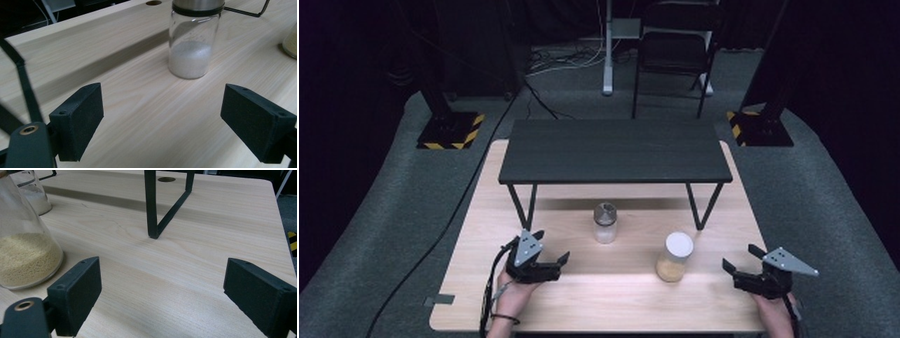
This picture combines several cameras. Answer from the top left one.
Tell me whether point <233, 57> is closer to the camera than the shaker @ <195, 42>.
Nope.
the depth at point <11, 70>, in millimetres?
314
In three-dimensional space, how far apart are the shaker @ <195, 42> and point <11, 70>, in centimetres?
36.8
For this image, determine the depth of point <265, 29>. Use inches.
14.5
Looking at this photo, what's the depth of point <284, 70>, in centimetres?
25.8
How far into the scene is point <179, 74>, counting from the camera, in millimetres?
259
